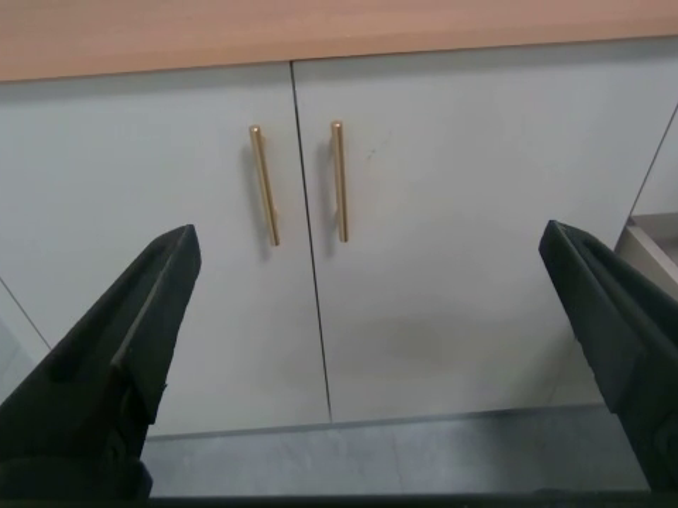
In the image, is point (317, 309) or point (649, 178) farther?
point (317, 309)

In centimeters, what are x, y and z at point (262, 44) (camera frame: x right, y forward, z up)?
(-7.3, 43.5, 19.8)

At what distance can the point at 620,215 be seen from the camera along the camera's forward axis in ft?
1.991

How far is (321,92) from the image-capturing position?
1.570 feet

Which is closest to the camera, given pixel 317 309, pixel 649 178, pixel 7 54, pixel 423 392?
pixel 7 54

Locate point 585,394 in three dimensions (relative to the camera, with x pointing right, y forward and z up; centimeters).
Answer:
(47.0, 86.7, -26.8)

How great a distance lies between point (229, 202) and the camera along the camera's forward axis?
1.840ft

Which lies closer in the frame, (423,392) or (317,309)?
(317,309)

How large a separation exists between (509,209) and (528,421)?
55.5 cm

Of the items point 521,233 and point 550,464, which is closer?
point 521,233

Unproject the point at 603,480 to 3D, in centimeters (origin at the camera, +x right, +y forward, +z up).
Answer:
(50.0, 85.3, -42.8)

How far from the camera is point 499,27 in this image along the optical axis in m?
0.426

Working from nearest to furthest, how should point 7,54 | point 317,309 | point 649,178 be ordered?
point 7,54
point 649,178
point 317,309

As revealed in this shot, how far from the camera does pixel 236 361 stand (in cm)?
77.1

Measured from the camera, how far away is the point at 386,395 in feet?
2.875

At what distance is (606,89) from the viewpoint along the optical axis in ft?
1.575

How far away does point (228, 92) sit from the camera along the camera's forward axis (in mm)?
470

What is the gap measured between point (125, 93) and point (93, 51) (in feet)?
0.147

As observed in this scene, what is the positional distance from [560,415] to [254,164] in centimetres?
81.7

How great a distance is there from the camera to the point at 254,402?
866 millimetres

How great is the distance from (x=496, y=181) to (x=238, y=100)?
31.5 centimetres

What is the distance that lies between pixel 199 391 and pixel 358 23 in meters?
0.663

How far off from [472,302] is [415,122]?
323 millimetres
